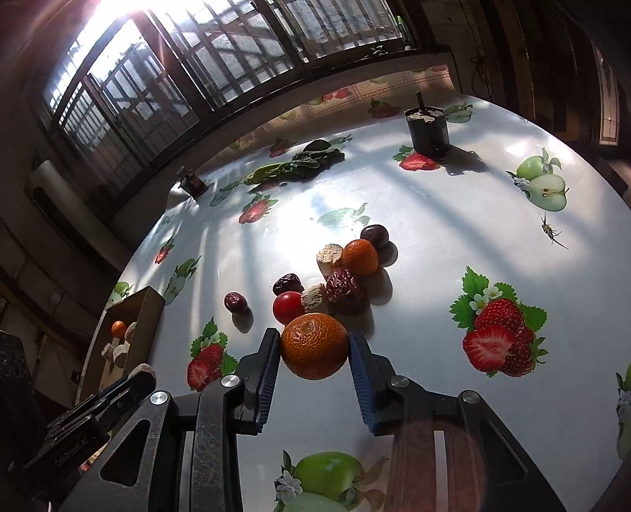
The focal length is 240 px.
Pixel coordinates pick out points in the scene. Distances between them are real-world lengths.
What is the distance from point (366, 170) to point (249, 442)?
0.353 meters

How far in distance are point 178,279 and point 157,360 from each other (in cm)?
14.8

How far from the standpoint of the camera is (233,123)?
42.18 inches

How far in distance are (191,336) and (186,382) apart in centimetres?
6.0

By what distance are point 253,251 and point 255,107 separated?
109.6 cm

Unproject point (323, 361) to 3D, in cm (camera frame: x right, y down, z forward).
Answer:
(0.5, 4.1, 10.5)

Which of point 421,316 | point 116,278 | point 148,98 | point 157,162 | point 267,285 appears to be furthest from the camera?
point 116,278

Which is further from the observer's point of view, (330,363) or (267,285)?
(267,285)

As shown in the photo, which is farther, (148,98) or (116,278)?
(116,278)

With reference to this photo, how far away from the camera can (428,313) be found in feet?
0.538

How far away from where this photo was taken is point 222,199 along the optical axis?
49.6 centimetres

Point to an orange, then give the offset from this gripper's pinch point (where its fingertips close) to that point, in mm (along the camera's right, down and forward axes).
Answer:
[314,345], offset (0, -3, -23)

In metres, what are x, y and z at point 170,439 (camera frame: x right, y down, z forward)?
(-0.044, 0.053, 0.053)

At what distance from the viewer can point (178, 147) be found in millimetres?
1281

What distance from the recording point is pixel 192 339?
0.257m

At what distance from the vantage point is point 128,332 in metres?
0.288

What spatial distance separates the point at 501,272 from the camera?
151 mm

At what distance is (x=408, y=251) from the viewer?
20.6 cm
